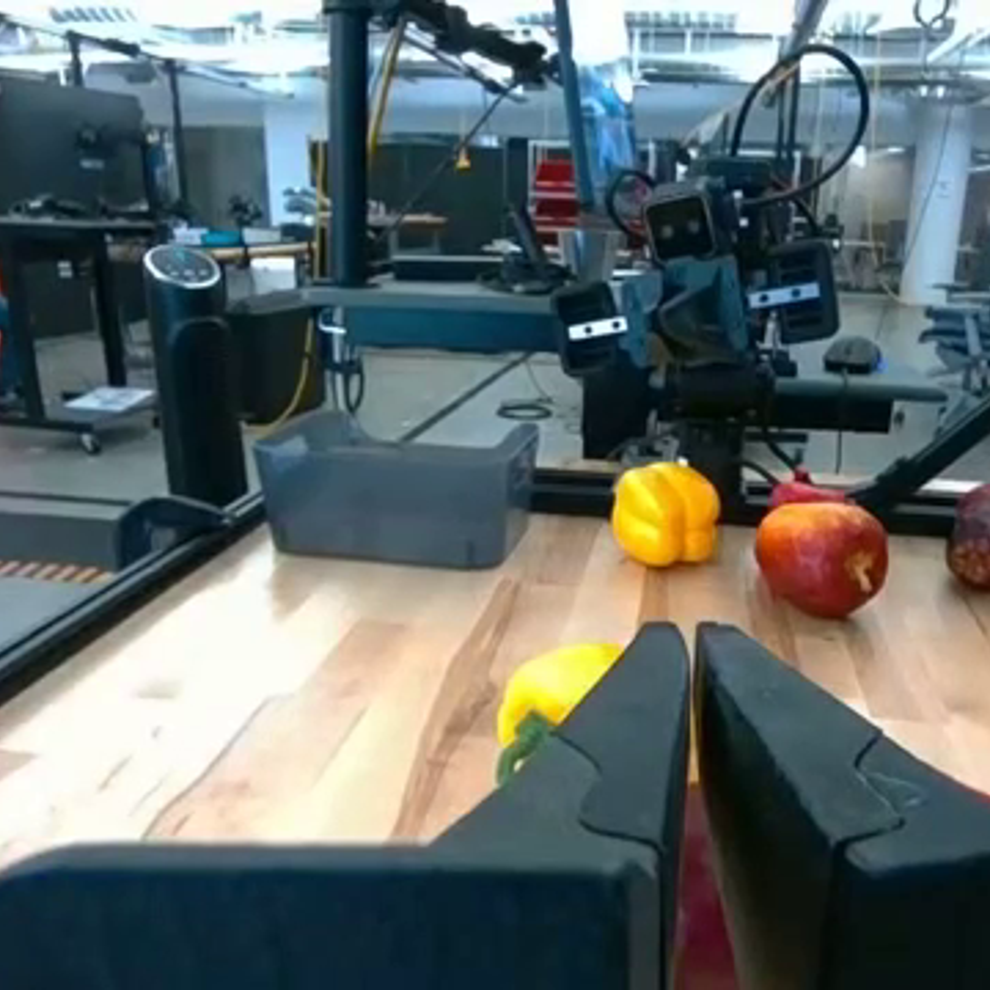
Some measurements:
Question: The yellow pepper seen at 666,499 width? Answer in centimeters.
Answer: 7.7

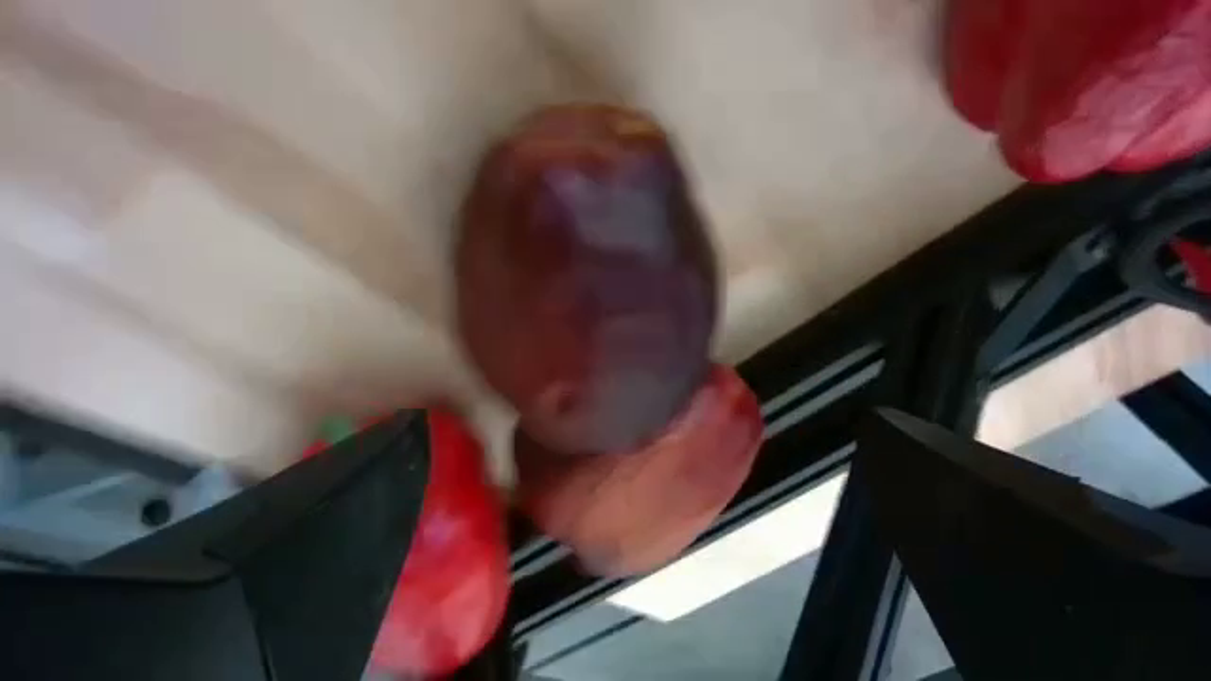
Question: The dark maroon apple seen at 581,252 width? Answer in centimeters.
Answer: 5.7

